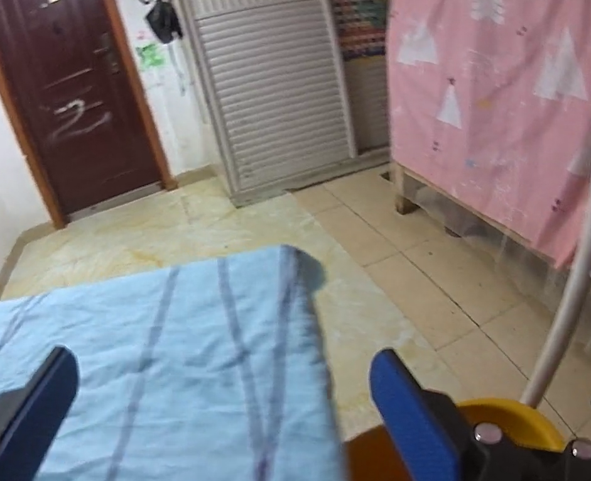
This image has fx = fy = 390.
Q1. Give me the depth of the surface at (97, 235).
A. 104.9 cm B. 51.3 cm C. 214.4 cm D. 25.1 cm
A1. C

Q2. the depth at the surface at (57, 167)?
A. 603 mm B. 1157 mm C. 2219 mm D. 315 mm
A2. C

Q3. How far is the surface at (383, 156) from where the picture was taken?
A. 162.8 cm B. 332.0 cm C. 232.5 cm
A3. C

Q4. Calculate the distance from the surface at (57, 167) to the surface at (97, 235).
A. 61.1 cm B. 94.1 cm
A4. A

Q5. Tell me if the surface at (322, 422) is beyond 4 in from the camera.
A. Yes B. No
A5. A

